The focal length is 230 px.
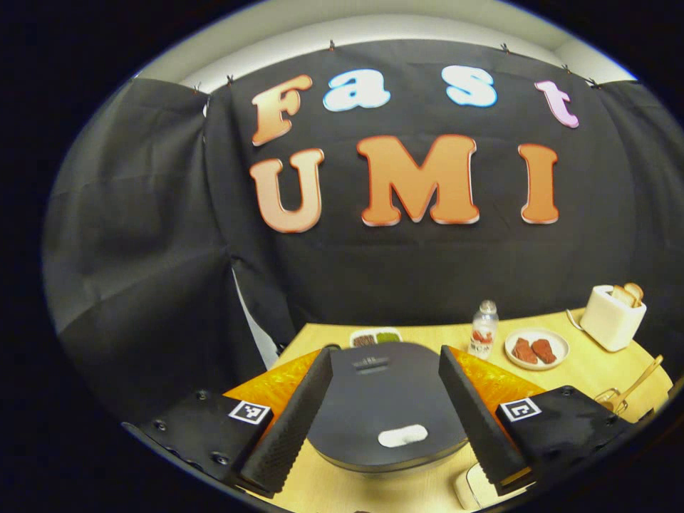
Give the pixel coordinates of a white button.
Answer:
(402,436)

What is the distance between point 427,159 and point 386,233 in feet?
0.946

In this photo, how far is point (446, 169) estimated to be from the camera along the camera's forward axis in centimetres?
57.3

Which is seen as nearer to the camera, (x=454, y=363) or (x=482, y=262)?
(x=454, y=363)

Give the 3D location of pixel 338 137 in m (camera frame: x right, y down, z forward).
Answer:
(-0.028, -0.435, 0.645)

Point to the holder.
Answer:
(608, 400)

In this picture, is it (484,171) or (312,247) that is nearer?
(484,171)

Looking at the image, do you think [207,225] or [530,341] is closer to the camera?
[530,341]

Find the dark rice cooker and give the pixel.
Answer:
(380, 392)

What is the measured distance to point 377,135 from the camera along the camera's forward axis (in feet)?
1.991

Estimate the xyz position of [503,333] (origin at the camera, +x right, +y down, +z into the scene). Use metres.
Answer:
(0.494, 0.277, 0.543)

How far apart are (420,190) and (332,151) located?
0.314 meters

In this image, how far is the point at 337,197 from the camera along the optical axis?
70.9 cm

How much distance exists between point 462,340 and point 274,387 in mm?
653

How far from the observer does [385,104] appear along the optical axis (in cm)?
56.6

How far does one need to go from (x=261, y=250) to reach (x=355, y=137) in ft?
2.075

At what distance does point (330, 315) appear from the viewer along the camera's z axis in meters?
0.879

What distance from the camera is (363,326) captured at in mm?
774

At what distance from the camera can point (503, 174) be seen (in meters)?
0.521

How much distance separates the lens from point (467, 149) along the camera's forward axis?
53.3cm
